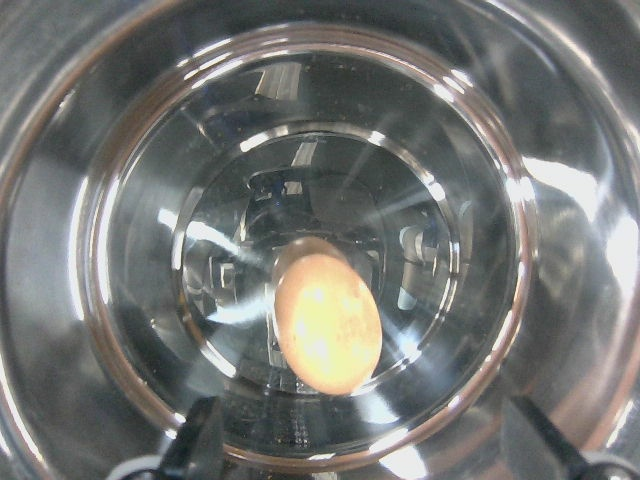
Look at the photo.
Operator: What's the camera depth reading for point (x=526, y=418)?
A) 0.032 m B) 0.050 m C) 0.128 m D) 0.080 m
Robot: C
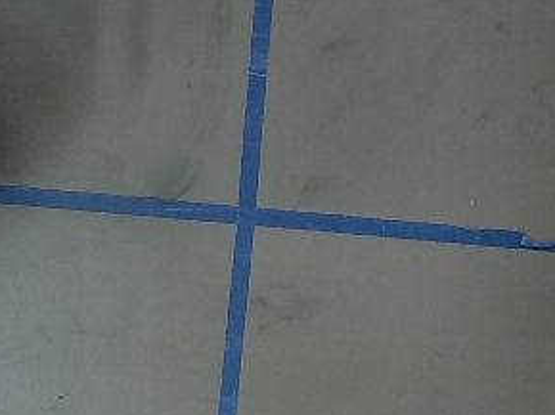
Operator: What's the camera depth reading for point (x=144, y=264)?
A) 0.238 m B) 0.483 m C) 1.995 m D) 0.982 m
Robot: B
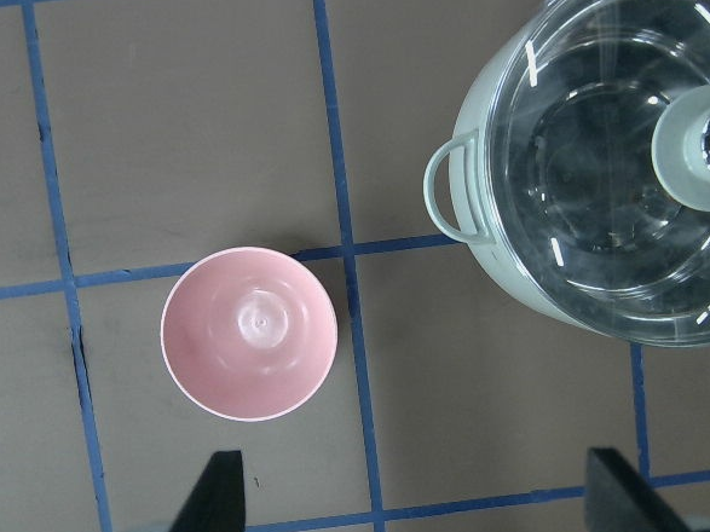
Operator: What's the camera depth reading for point (x=628, y=468)?
A) 0.425 m B) 0.131 m C) 0.236 m D) 0.767 m
Robot: B
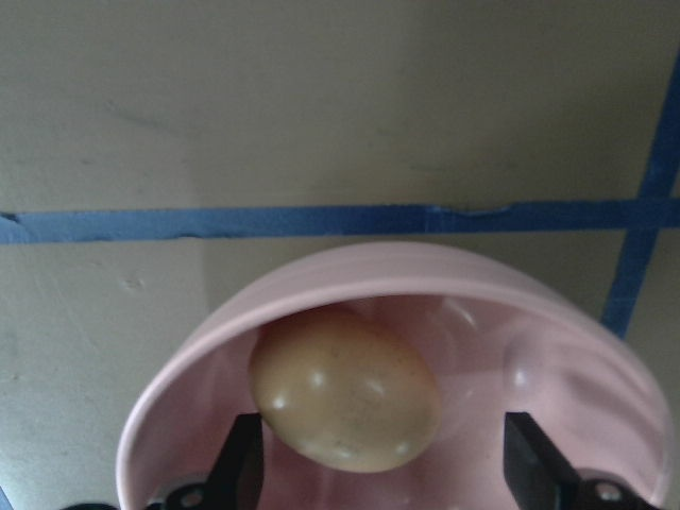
Operator: What's the camera depth reading for point (x=446, y=353)?
A) 0.160 m B) 0.088 m
Robot: A
